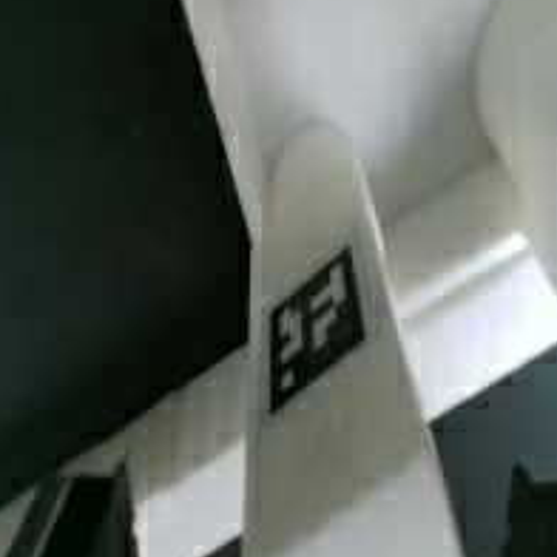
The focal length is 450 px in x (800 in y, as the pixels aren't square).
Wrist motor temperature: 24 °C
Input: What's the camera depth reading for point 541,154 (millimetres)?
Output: 101 mm
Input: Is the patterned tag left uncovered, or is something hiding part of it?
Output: The patterned tag is uncovered and fully visible.
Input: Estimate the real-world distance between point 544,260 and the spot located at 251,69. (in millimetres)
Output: 82 mm
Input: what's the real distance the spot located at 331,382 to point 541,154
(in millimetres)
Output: 61 mm
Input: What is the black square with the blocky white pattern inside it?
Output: A fiducial marker tag
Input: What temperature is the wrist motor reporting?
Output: 24 °C
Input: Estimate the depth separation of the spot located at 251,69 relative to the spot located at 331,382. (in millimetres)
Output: 52 mm
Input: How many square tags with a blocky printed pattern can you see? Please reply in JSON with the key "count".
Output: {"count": 1}
